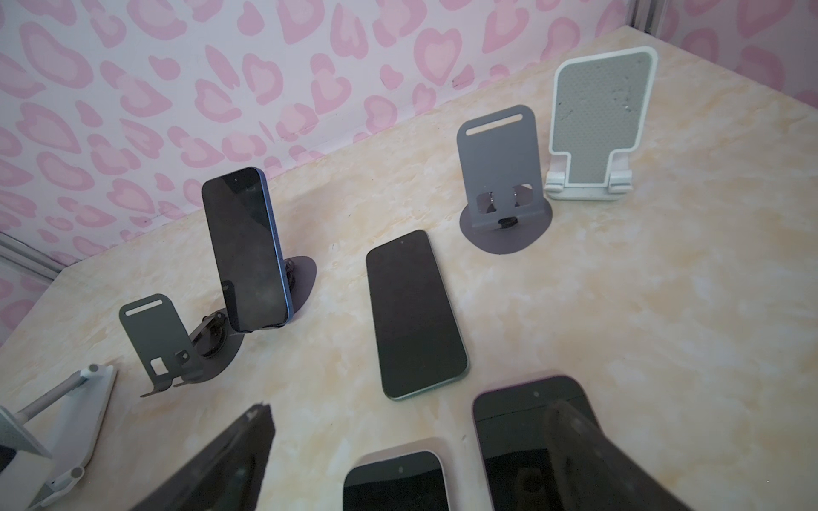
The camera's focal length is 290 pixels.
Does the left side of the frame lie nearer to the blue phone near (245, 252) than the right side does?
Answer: Yes.
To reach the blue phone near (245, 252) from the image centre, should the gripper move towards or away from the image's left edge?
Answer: Towards.
